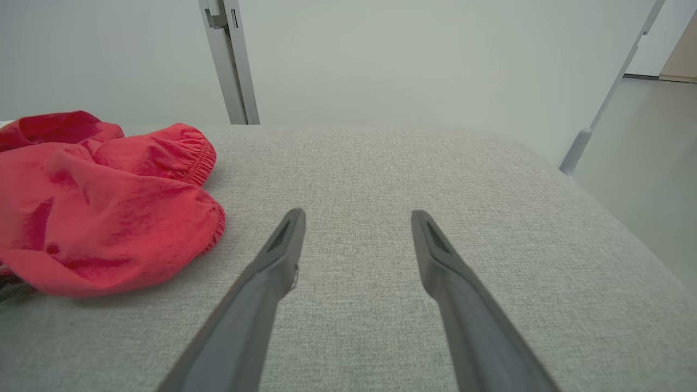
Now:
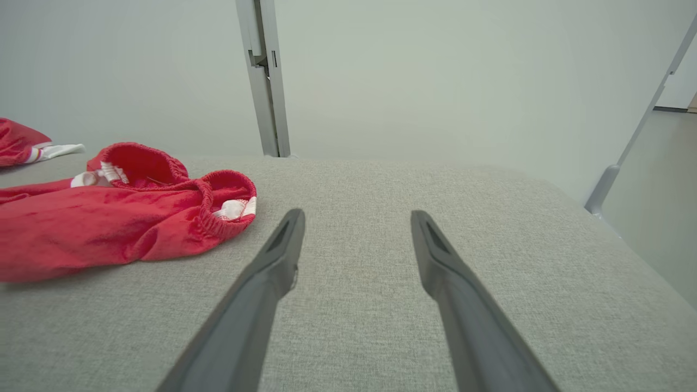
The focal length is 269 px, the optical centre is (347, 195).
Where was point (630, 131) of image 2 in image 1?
[603, 93]
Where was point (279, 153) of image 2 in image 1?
[247, 121]
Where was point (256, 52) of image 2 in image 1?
[214, 11]
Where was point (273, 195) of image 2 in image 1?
[229, 159]
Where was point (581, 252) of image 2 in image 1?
[548, 207]
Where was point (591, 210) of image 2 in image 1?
[565, 173]
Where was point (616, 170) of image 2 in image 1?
[589, 133]
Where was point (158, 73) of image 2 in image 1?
[106, 36]
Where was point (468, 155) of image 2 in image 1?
[444, 121]
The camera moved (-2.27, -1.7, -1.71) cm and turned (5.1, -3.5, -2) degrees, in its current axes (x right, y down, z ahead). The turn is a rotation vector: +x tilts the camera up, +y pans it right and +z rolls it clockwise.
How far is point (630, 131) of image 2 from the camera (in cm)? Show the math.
In image 1: (603, 93)
Lens distortion: too large to triangulate
Depth by eye ≈ 68.6 cm
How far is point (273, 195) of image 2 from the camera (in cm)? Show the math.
In image 1: (229, 159)
Lens distortion: small
Without the rotation = (229, 159) rotated by (-5.1, 3.5, 2) degrees = (250, 180)
Shift in x = 250 - 273 = -23 px
Pixels from centre = 250 - 347 = -97 px
Depth = (focal length * move right - pixels from centre * move ahead) / shift = (269 * (-2.27) - (-97) * (-1.71)) / (-23) = (-610.63 - 165.87) / (-23) = -776.5 / (-23) = 33.8 cm
